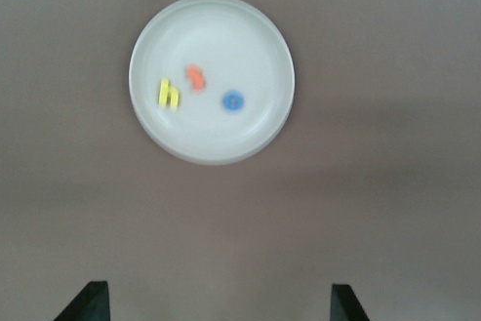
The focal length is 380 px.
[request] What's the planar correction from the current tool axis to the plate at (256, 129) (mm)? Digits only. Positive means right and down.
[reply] (24, -54)
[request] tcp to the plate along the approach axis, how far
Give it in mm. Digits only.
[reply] 332
